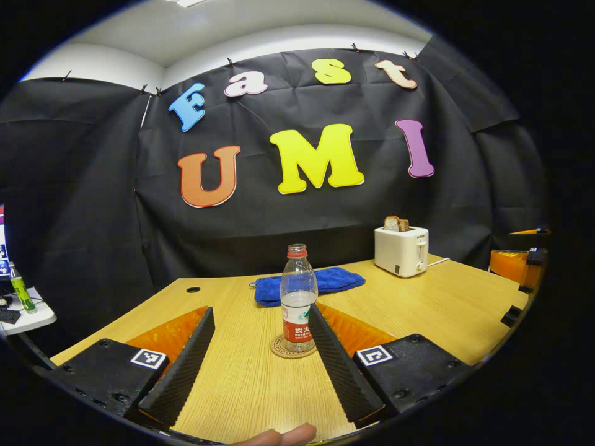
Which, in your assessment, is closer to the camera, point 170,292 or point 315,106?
point 170,292

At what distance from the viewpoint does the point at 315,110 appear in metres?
0.714

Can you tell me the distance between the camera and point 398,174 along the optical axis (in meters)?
0.722

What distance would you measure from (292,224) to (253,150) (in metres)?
0.375

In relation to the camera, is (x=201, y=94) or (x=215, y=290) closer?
(x=215, y=290)

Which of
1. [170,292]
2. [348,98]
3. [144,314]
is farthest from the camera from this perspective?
[348,98]

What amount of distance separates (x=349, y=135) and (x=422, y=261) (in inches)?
23.08

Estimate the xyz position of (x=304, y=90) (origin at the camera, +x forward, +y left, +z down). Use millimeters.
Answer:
(716, -66, -686)

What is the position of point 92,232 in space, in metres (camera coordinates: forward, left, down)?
(0.446, 0.767, 0.036)

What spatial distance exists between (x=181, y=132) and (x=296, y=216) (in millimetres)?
733

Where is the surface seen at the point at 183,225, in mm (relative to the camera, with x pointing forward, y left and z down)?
(719, 465, 11)

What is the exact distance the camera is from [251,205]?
2.382ft

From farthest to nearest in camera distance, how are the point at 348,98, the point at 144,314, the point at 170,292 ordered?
the point at 348,98 > the point at 170,292 > the point at 144,314

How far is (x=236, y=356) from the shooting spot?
0.252 meters

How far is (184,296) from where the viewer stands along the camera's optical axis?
0.506 m

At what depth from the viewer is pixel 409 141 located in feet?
2.258

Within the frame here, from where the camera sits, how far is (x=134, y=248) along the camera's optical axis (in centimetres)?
63.5

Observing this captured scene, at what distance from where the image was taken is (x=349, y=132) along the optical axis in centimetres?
71.3

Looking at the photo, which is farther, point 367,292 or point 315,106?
point 315,106

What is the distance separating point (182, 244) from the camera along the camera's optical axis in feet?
2.399

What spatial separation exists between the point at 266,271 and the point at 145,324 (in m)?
0.501

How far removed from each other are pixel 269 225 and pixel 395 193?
0.523 meters

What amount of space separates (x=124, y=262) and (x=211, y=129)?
0.775 m
